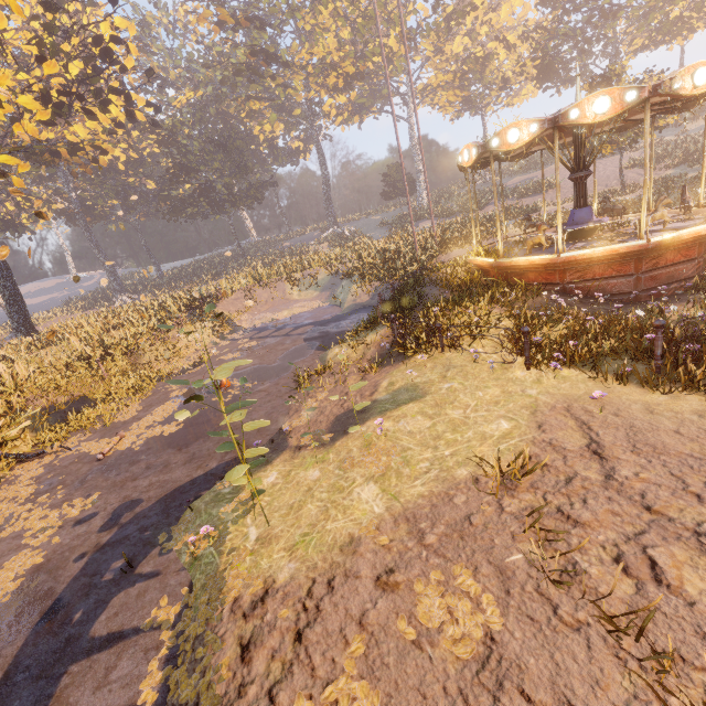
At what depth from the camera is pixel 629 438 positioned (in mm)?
4781

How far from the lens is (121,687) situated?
382 centimetres

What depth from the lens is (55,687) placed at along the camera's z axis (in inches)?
157

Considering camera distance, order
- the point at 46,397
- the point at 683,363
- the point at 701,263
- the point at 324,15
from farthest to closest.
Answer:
the point at 324,15
the point at 46,397
the point at 701,263
the point at 683,363

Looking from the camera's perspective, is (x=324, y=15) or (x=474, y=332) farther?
(x=324, y=15)

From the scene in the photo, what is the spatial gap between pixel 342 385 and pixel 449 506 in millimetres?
5251

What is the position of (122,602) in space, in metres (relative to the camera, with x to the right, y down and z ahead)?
(-3.15, 3.43, 4.84)

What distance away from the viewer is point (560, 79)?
39219 millimetres

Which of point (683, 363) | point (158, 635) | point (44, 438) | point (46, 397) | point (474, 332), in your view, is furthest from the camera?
point (46, 397)

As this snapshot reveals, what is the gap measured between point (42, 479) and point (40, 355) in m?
14.9

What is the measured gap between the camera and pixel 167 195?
44688mm

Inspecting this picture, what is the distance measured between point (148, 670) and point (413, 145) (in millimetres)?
51446

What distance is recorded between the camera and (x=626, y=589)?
312 cm

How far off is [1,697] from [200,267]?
55.7 m

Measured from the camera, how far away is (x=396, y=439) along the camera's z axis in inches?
238

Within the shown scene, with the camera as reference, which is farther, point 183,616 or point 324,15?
point 324,15

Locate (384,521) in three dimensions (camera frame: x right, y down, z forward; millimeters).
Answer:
(400, 2139, 4488)

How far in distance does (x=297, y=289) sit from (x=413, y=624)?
920 inches

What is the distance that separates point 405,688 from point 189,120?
56.0 metres

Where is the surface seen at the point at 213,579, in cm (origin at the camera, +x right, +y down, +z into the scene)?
(-181, 295, 459)

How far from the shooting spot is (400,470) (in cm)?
529

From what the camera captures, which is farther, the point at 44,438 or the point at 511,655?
the point at 44,438

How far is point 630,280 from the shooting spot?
33.2 feet
